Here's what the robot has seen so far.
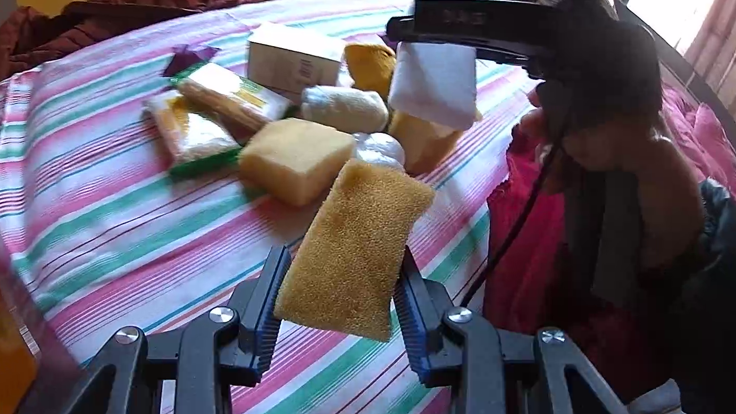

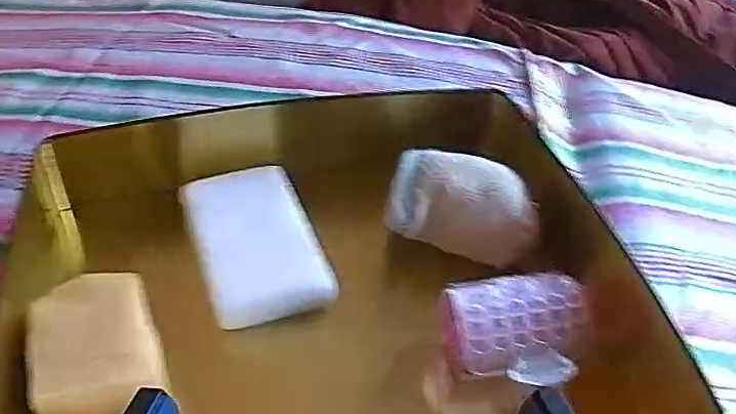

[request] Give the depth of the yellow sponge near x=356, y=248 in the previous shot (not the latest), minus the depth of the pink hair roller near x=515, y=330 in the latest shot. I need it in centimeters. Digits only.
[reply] -16.5
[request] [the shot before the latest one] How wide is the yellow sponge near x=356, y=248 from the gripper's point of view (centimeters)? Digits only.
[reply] 3.2
